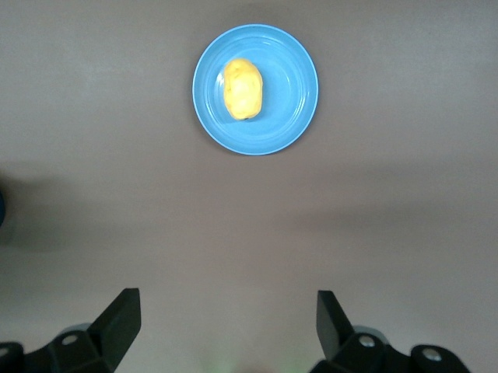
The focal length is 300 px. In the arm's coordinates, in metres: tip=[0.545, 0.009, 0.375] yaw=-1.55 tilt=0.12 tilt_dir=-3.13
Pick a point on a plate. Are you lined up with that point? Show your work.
Plate: at (284, 64)
Going straight down, the gripper lands at: (242, 171)
Offset right in the image ≈ 0.069 m
Offset up in the image ≈ 0.178 m
Image right, in the arm's axes = (cos(yaw), sin(yaw)) = (cos(-1.55), sin(-1.55)) = (0.021, -1.000)
Image up, in the arm's axes = (-sin(yaw), cos(yaw)) = (1.000, 0.021)
Move = offset right · image right + offset up · image up = 0.069 · (0.021, -1.000) + 0.178 · (1.000, 0.021) = (0.179, -0.065) m
Goal = tip + move = (0.545, 0.009) + (0.179, -0.065) = (0.724, -0.056) m
Distance to move = √(0.179² + (-0.065)²) = 0.190 m
Lined up (within 0.02 m)? 0.190 ≥ 0.02, so no
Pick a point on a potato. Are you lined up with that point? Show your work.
Potato: at (243, 91)
Going straight down, the gripper lands at: (242, 171)
Offset right in the image ≈ 0.003 m
Offset up in the image ≈ 0.132 m
Image right, in the arm's axes = (cos(yaw), sin(yaw)) = (cos(-1.55), sin(-1.55)) = (0.021, -1.000)
Image up, in the arm's axes = (-sin(yaw), cos(yaw)) = (1.000, 0.021)
Move = offset right · image right + offset up · image up = 0.003 · (0.021, -1.000) + 0.132 · (1.000, 0.021) = (0.132, 0.000) m
Goal = tip + move = (0.545, 0.009) + (0.132, 0.000) = (0.677, 0.009) m
Distance to move = √(0.132² + 0.000²) = 0.132 m
Lined up (within 0.02 m)? 0.132 ≥ 0.02, so no
